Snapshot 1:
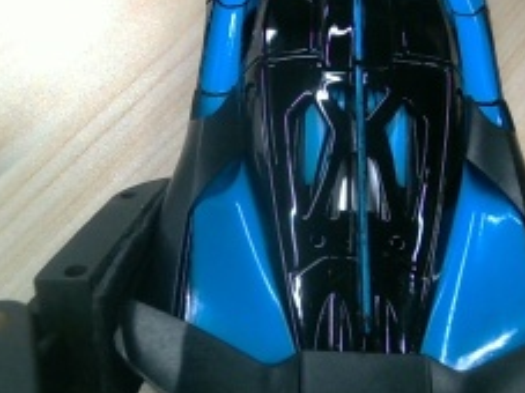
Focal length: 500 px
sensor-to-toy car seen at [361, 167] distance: 7.5 centimeters
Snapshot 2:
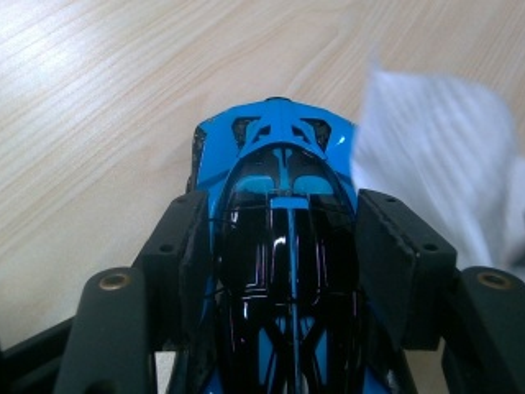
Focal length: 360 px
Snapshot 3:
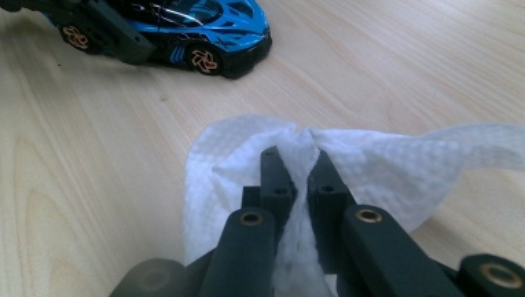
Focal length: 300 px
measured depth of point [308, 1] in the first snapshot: 8.9 centimeters
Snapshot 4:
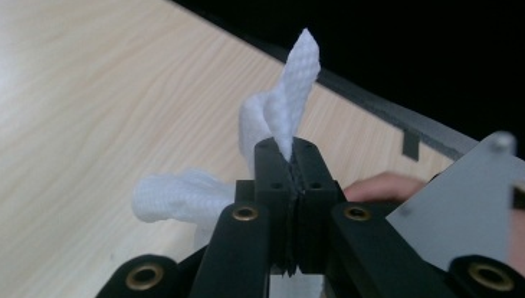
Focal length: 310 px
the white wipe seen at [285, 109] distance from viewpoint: 12.3 centimeters
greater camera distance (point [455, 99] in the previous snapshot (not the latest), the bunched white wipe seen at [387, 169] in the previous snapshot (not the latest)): Point [455, 99] in the previous snapshot (not the latest)
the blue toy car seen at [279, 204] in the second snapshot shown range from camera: 9.6 centimeters
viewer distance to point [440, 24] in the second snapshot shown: 21.2 centimeters
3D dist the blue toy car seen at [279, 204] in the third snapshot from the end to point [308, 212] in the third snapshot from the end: 0.8 centimeters
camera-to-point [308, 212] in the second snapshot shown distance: 9.5 centimeters
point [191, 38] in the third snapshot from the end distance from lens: 19.4 centimeters
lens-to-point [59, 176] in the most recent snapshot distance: 24.0 centimeters
